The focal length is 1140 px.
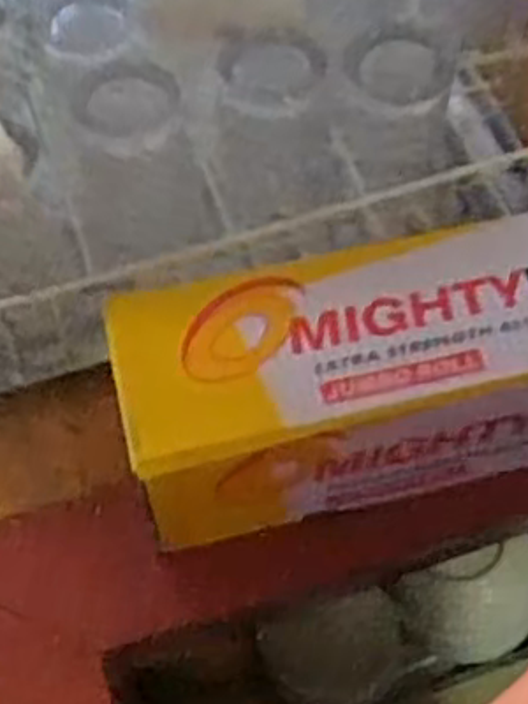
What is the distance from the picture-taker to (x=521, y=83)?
0.772 m

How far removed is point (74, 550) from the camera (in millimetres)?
664

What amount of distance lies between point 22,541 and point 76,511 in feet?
0.116

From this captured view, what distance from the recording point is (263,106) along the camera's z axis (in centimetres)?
62.4

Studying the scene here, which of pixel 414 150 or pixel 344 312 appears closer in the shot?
pixel 344 312

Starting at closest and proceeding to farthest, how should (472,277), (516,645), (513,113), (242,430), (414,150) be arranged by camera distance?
(242,430) < (472,277) < (414,150) < (513,113) < (516,645)

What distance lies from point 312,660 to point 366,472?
2.073 ft

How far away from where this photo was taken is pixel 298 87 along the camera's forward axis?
624mm

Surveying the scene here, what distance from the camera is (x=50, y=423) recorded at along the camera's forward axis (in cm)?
69.0

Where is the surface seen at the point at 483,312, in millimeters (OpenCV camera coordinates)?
(115, -21, 593)

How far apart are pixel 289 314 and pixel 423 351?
0.074m

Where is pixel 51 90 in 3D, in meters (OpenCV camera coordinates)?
(-0.120, -0.147, 0.674)

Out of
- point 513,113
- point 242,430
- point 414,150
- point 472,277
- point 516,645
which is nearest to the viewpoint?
point 242,430

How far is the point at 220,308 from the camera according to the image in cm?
60.5

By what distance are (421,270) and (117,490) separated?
22.2 centimetres

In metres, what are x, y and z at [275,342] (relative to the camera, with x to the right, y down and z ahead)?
(0.006, -0.005, 0.595)

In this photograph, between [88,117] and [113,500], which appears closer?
[88,117]

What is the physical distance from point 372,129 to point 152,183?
0.148m

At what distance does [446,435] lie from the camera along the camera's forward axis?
2.019 feet

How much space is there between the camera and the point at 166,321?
607 mm

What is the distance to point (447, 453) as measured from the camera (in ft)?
2.083

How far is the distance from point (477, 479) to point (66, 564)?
247mm

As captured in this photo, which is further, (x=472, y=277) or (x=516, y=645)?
(x=516, y=645)
